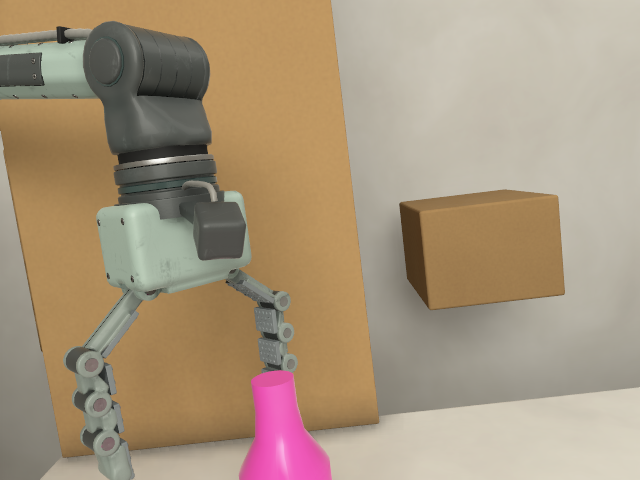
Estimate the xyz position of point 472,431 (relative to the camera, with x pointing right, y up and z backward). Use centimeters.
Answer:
(16.6, -20.9, -60.7)

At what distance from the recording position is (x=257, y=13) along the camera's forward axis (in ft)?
1.95

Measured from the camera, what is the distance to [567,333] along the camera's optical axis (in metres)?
1.61

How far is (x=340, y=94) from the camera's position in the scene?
60.5 centimetres

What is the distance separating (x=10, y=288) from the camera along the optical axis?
1.62 metres

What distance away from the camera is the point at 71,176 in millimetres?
621

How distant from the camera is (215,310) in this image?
63.7cm

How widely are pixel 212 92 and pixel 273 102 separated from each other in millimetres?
67

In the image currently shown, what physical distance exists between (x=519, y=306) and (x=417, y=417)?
105.7 centimetres

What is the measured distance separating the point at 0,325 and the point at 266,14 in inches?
57.27

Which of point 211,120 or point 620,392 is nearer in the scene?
point 211,120

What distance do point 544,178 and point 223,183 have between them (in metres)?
1.20

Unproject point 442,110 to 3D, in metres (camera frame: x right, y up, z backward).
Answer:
(0.339, 0.359, -1.542)

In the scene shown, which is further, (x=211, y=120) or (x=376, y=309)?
(x=376, y=309)

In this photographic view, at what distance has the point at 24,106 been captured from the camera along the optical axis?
0.61 m

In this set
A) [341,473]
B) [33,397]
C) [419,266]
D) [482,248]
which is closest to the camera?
[341,473]

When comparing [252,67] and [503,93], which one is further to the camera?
[503,93]

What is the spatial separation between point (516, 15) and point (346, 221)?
1.18 meters

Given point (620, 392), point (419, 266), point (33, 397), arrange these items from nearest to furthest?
1. point (620, 392)
2. point (419, 266)
3. point (33, 397)

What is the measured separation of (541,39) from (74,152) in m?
1.33

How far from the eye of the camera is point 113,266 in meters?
0.34

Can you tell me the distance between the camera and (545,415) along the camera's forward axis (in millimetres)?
622

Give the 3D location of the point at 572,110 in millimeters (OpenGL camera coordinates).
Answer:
(697, 358, -1536)
